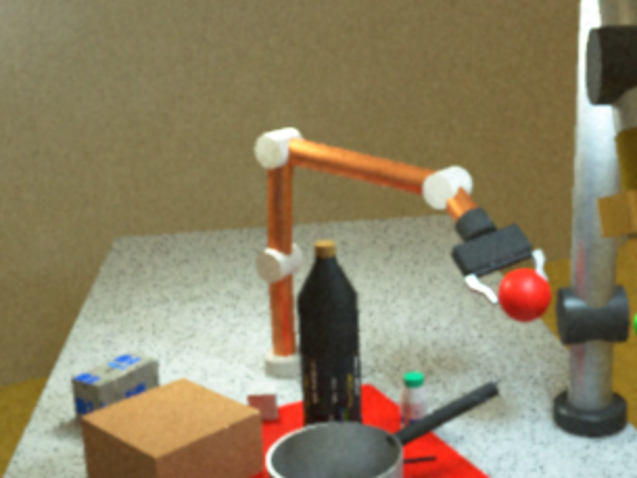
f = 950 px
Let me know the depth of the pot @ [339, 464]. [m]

1.3

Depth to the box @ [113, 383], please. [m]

1.5

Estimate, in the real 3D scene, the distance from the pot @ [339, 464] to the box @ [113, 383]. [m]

0.4

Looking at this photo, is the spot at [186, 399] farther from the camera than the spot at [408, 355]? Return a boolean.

false

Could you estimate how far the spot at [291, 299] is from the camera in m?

1.7

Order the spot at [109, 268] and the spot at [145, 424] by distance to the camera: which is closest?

spot at [145, 424]

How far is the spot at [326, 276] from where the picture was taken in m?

1.3

